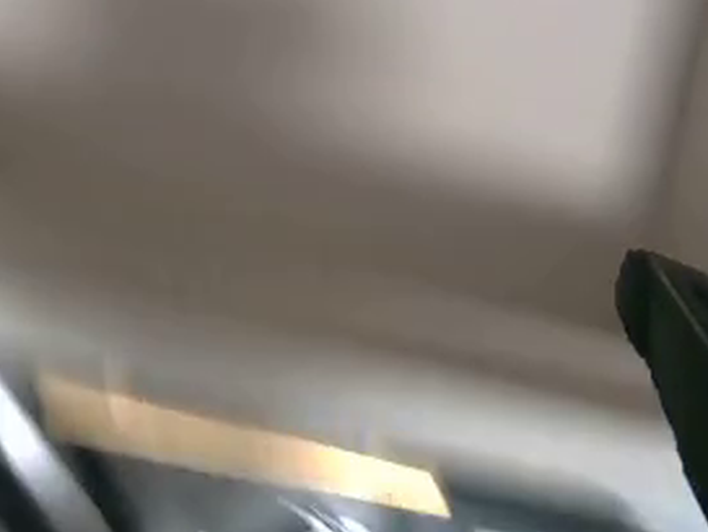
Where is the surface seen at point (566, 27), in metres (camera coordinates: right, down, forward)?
(0.097, -0.110, 0.413)

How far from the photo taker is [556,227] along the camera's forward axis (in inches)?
15.85

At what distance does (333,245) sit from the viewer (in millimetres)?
382

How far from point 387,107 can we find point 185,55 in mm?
95

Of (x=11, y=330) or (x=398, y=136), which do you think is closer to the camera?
(x=11, y=330)

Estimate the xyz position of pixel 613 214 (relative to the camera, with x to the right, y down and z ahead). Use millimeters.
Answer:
(117, -23, 407)

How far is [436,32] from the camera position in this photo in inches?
15.87

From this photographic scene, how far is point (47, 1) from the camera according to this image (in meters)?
0.362

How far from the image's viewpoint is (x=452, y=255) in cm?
39.2

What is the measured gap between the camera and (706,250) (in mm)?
348

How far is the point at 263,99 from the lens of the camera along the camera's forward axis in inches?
15.17

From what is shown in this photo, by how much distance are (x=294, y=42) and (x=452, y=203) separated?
0.102m

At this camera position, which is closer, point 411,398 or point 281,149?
point 411,398

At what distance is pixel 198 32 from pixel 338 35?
0.064 m

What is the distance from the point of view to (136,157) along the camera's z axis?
0.369m

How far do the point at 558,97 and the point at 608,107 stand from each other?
2.3 centimetres

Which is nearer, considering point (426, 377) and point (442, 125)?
point (426, 377)

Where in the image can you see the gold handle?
[234, 452]
